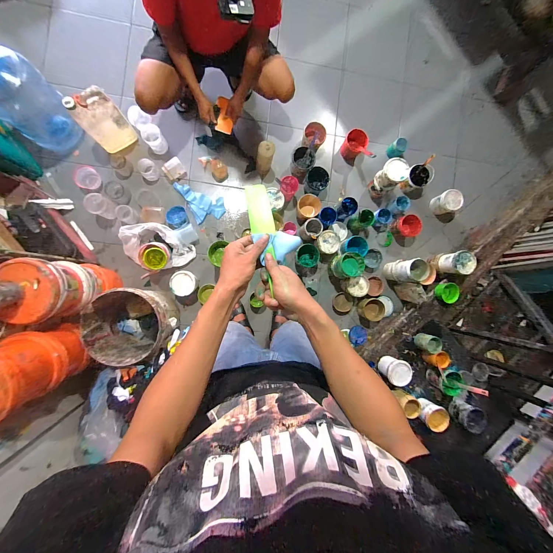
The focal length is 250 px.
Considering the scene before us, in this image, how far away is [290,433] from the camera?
250mm

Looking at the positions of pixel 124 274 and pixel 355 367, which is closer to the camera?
pixel 355 367

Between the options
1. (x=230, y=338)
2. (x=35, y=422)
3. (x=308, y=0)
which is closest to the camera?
(x=230, y=338)

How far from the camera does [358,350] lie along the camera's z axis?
4.988 ft

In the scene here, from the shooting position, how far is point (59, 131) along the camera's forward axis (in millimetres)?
1290

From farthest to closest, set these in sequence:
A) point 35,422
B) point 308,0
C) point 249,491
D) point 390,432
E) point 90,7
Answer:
point 308,0
point 90,7
point 35,422
point 390,432
point 249,491

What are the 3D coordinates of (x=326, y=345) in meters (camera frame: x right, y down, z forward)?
(0.085, 0.119, 0.429)

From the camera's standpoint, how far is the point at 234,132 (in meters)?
1.32

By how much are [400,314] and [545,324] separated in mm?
615

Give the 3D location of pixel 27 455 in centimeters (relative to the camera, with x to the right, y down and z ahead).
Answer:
(-84.8, 60.7, 85.2)

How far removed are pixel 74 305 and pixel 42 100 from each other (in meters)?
0.98

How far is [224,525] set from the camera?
17.5 centimetres

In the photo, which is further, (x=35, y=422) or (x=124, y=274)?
(x=124, y=274)

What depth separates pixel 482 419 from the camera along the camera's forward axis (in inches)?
52.73

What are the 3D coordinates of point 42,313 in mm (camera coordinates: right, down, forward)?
(-792, 124, 848)

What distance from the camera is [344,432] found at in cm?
25.3

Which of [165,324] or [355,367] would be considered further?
[165,324]

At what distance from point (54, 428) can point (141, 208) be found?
3.366 feet

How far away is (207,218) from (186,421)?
119.4 centimetres

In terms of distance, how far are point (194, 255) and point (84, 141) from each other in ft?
2.75

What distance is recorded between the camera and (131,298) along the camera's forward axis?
1.23m

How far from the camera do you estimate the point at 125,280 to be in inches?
55.38

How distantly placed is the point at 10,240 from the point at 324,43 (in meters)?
2.22
